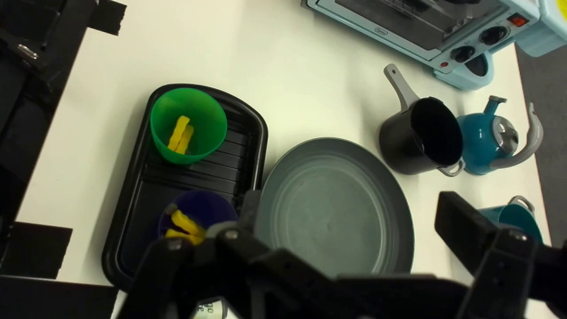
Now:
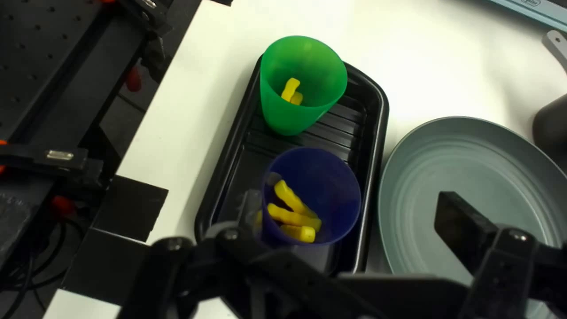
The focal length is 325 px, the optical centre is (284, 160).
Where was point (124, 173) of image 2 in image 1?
[24, 219]
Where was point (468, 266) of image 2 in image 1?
on the gripper
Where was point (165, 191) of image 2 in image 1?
[70, 230]
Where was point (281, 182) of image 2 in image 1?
[177, 211]
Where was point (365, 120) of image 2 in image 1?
[250, 143]
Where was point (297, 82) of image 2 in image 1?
[187, 119]
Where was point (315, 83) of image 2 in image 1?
[203, 120]
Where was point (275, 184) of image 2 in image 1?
[172, 213]
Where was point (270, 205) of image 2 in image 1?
[168, 231]
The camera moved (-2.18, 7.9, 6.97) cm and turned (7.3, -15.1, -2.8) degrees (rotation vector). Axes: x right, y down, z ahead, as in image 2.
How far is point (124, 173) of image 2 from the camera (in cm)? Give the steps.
Match in image 1: (24, 219)
Lens distortion: small
With the camera's turn undone = (24, 219) rotated by (-7.3, 15.1, 2.8) degrees = (135, 241)
Disparity in y = 241 - 173 = 68 px
Pixels from centre = 241 - 160 = 81 px
Depth = (focal length · move down - pixels from centre · move ahead) / disparity = (325 · 7.9 - 81 · 6.97) / 68 = (2567.5 - 564.57) / 68 = 2002.93 / 68 = 29.5 cm
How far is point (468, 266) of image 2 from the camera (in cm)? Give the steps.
Match in image 1: it moves with the camera, so can't triangulate
Depth ≈ 13.1 cm
